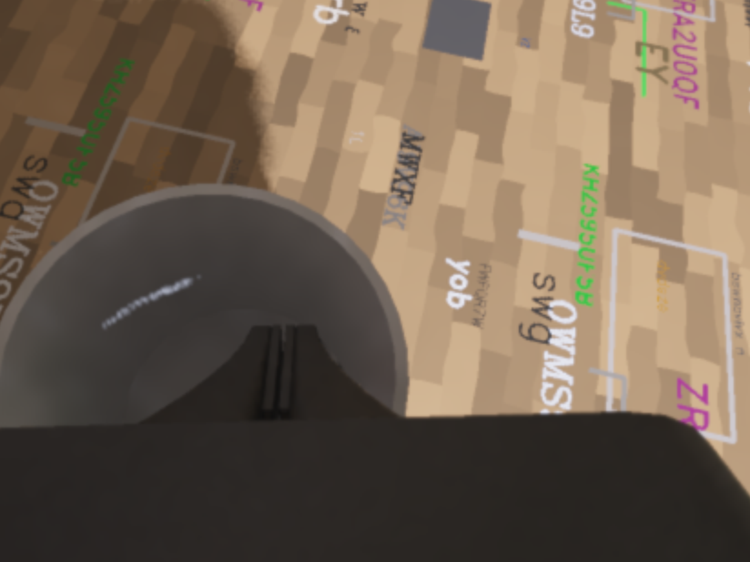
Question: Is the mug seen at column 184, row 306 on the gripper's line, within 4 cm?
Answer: no

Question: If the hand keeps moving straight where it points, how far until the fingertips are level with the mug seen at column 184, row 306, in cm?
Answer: 6.9

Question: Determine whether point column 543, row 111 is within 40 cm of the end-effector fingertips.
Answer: yes

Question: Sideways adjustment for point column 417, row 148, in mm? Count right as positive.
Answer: 53

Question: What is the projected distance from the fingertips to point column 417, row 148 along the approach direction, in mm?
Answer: 154

